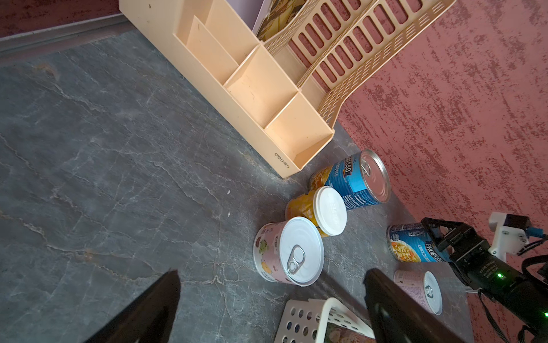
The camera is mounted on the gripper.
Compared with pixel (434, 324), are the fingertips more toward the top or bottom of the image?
Top
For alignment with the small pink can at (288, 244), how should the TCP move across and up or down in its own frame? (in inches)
0.8in right / 3.6in down
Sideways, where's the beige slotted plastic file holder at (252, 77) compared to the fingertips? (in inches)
1.2in left
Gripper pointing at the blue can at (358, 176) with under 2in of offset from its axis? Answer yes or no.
No
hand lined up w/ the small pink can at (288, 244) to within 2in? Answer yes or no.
No
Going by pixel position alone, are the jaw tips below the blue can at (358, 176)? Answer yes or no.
Yes
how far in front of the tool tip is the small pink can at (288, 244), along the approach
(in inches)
4.2in
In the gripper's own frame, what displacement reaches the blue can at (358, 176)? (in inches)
5.2in right / 2.0in down / 7.6in forward
